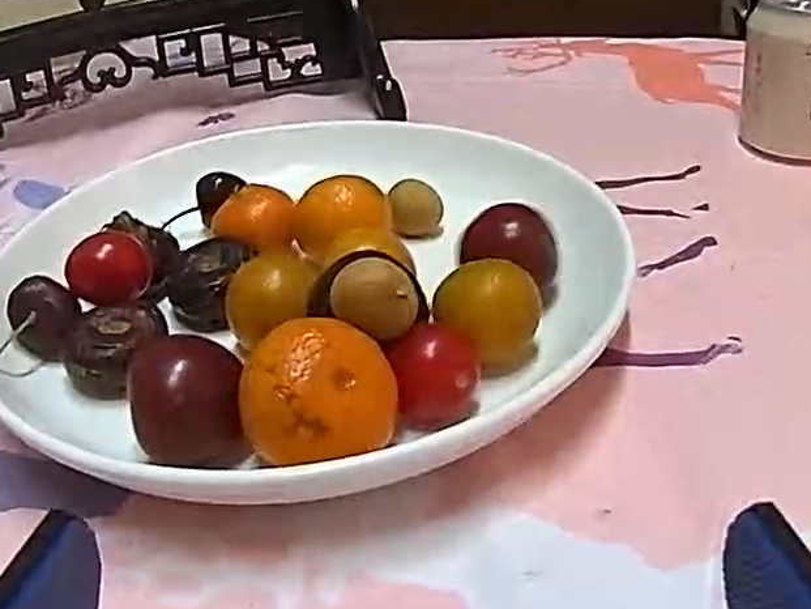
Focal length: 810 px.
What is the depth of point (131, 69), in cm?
52.0
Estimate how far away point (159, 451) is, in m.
0.22
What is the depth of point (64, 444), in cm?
20.4
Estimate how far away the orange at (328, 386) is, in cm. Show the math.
True size ≈ 4.3 cm
Opposite edges: (239, 400), (395, 377)
Size in pixels = √((395 - 239)² + (400 - 377)²) = 158 px
Distance = focal length × true size / size in pixels = 810 × 4.3 / 158 = 22.0 cm
